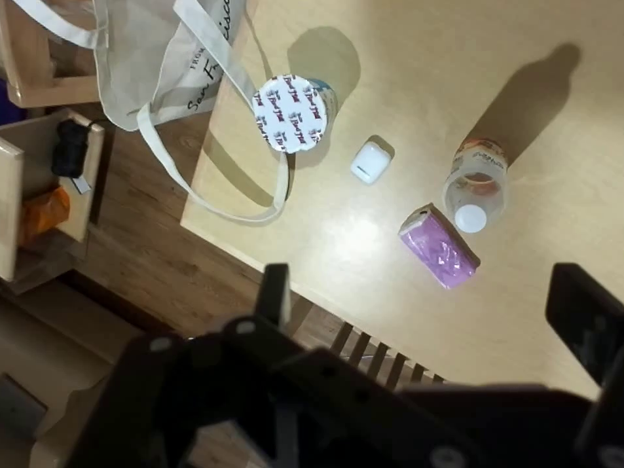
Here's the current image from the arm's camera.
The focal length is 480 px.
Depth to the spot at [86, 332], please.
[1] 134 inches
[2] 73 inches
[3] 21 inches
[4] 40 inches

[2]

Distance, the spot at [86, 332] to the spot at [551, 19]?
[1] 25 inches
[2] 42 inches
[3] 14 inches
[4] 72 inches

[4]

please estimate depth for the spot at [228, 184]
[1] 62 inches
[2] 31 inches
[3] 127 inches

[2]

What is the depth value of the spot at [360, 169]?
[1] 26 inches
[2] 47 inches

[1]

